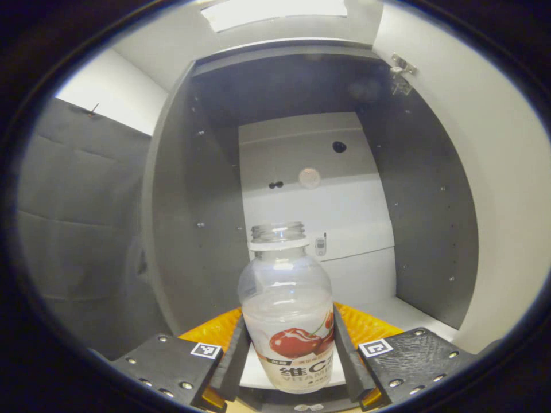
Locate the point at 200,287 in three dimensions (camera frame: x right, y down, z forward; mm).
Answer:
(-96, 115, 196)

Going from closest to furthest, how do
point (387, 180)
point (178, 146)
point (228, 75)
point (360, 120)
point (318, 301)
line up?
1. point (318, 301)
2. point (178, 146)
3. point (228, 75)
4. point (387, 180)
5. point (360, 120)

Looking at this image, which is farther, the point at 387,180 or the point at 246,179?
the point at 246,179

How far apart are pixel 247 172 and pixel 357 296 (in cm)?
46.0

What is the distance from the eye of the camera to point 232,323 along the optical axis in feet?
0.328

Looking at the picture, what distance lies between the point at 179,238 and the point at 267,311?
0.145 meters

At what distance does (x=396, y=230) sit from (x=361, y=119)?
1.189 feet

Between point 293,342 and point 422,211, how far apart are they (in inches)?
12.90

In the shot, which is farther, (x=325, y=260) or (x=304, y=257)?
(x=325, y=260)

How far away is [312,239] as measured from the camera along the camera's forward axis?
41.2cm

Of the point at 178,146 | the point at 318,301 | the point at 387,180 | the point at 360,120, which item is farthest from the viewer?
the point at 360,120

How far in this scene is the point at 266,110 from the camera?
438mm

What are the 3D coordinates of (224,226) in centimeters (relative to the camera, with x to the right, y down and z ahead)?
(-9.3, 4.0, 31.9)

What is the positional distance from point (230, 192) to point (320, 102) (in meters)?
0.360

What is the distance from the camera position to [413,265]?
0.958 ft

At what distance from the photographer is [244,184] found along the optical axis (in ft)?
1.528

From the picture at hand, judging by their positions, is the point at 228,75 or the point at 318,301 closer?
the point at 318,301

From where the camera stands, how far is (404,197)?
319mm

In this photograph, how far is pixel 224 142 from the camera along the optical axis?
377 mm

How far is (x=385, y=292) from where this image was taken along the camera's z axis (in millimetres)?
361

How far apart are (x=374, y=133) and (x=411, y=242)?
12.41 inches

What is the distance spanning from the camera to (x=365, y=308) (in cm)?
34.7

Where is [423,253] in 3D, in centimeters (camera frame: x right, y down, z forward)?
(28.5, 10.2, 25.8)
